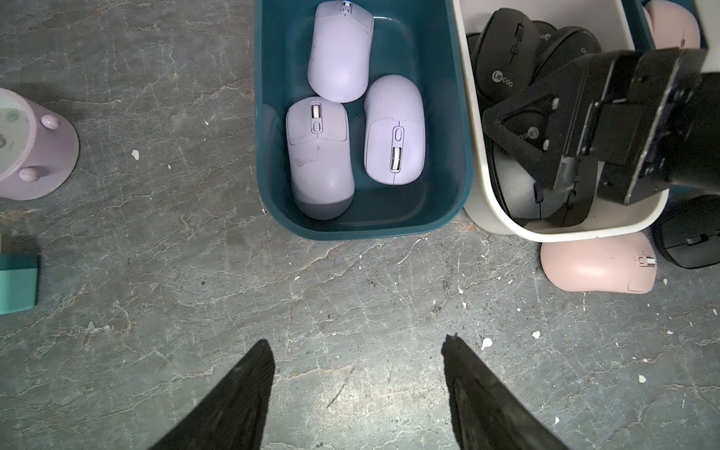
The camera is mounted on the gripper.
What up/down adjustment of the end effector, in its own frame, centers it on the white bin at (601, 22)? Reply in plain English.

Move 13.4 centimeters up.

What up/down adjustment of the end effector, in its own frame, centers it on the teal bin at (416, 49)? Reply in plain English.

Move 11.4 centimeters up.

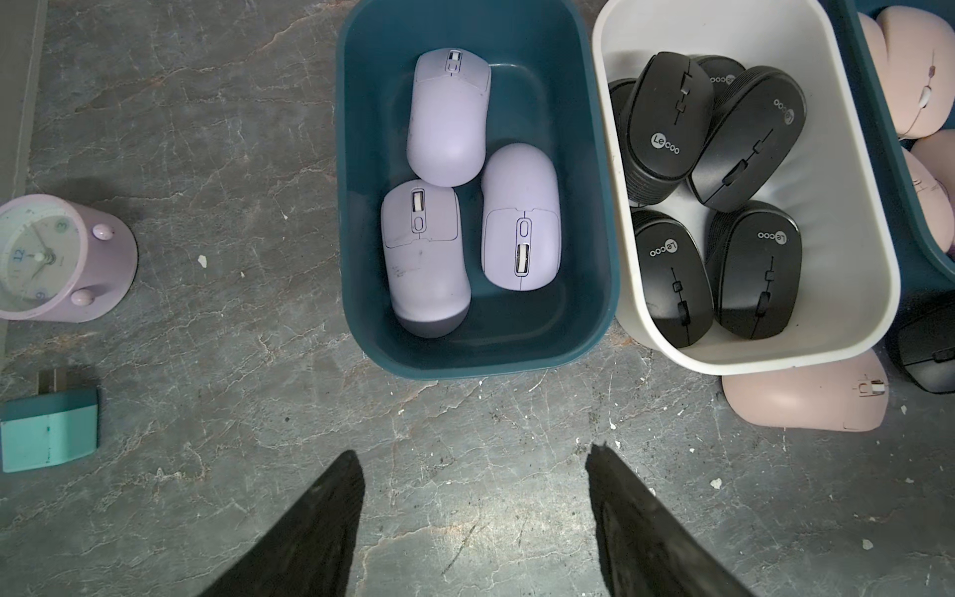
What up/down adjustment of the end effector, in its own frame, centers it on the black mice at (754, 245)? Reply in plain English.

Move 0.5 centimeters up.

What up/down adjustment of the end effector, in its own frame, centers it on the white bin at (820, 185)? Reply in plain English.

Move 4.1 centimeters up.

